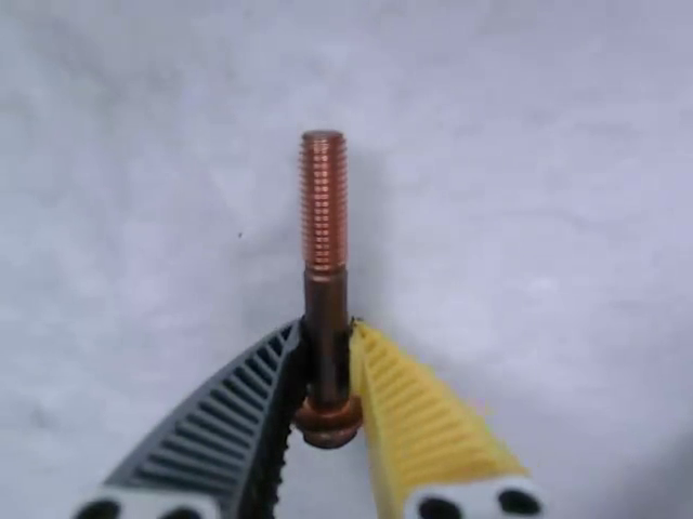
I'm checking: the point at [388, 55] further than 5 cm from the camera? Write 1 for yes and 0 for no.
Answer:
1
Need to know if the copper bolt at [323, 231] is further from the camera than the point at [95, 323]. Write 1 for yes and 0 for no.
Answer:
0
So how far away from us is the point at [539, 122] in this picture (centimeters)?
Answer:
It's 10.3 cm away.
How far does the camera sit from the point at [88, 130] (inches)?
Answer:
The depth is 4.8 in.
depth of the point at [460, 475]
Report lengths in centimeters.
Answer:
Around 8.3 cm.
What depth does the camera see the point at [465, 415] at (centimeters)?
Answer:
Looks like 9.6 cm.
